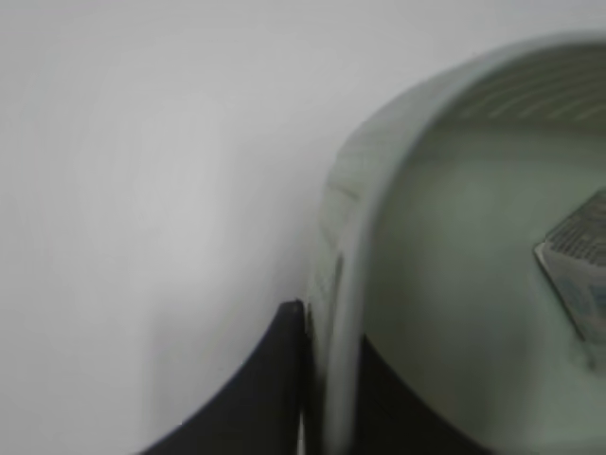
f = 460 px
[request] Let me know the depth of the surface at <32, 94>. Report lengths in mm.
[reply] Its depth is about 170 millimeters.
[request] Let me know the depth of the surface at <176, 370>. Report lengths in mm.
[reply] Its depth is about 176 millimeters.
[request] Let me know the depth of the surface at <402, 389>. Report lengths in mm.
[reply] Its depth is about 80 millimeters.
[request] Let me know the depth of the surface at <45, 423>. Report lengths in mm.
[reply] Its depth is about 171 millimeters.
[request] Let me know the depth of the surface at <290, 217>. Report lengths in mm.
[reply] Its depth is about 182 millimeters.
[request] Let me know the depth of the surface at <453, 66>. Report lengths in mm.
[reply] Its depth is about 189 millimeters.
